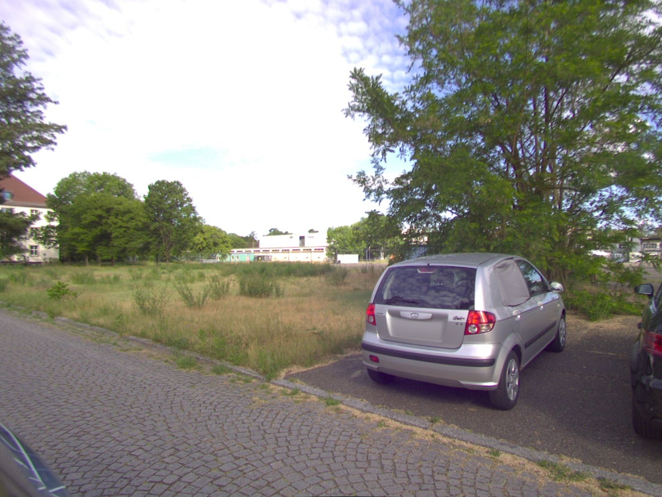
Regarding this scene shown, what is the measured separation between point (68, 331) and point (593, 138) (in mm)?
11200

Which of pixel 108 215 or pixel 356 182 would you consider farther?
pixel 108 215

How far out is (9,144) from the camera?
52.6 m

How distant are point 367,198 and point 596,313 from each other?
20.6 ft

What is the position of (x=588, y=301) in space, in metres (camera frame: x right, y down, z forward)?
(5.39, 1.07, 8.37)

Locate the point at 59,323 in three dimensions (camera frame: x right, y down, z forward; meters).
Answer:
(-6.64, 1.78, 10.51)

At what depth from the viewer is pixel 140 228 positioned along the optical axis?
192ft

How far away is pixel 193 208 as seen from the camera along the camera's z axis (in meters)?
57.8

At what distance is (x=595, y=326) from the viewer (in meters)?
7.14

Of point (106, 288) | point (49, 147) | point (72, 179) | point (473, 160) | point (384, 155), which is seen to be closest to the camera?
point (473, 160)

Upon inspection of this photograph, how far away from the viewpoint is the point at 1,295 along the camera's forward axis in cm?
1641

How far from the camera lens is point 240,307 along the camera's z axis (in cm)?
1153

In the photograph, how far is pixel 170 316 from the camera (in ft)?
32.5

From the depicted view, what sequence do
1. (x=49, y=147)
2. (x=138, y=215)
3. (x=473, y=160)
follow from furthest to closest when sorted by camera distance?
(x=49, y=147), (x=138, y=215), (x=473, y=160)

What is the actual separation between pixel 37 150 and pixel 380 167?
56.0 metres

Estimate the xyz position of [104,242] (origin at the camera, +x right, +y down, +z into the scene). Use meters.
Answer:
(-33.85, -0.84, 63.60)

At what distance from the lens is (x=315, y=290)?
53.0 ft

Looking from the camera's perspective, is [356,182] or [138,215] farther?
[138,215]

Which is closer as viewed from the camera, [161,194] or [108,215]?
[161,194]

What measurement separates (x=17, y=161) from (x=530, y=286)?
202ft

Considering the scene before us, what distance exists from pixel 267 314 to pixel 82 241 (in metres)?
62.1

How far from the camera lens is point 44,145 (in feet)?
166

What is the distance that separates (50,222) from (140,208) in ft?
85.4
